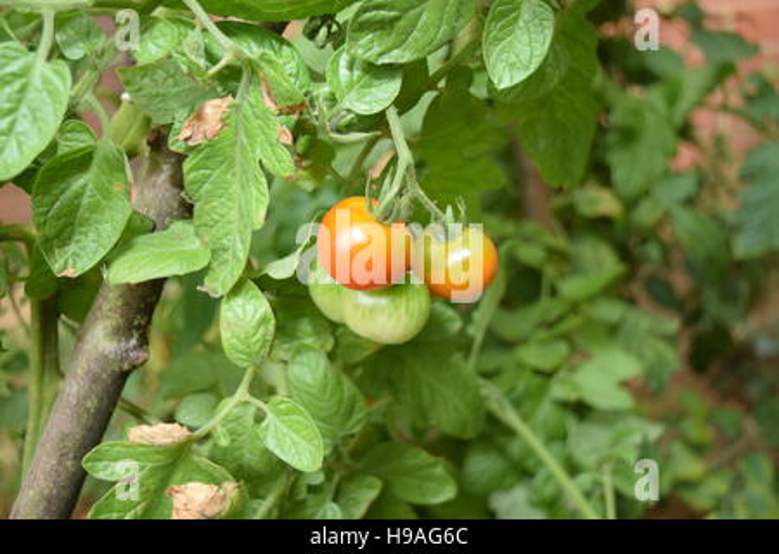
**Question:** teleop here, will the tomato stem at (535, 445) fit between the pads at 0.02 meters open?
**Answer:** Yes.

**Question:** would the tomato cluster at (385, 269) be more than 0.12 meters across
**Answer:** No.

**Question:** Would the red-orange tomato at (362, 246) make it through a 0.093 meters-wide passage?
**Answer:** Yes.

